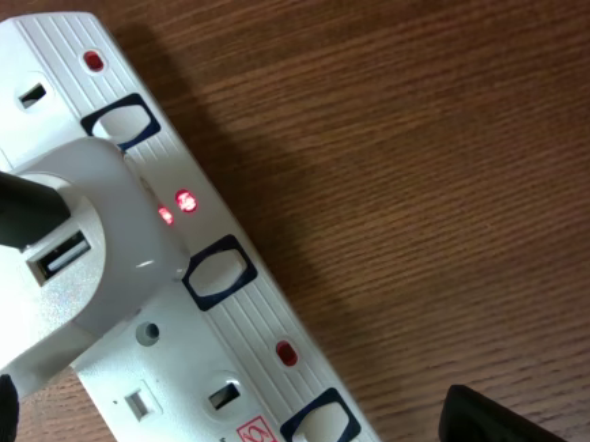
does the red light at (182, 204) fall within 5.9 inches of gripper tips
Yes.

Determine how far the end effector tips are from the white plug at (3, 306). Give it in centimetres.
Roughly 5.7 centimetres.

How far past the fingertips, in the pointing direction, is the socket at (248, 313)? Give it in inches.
Roughly 1.5 inches.

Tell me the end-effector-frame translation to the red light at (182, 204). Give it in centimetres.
Left: 1.4 centimetres, then up: 2.6 centimetres, then forward: 5.5 centimetres.

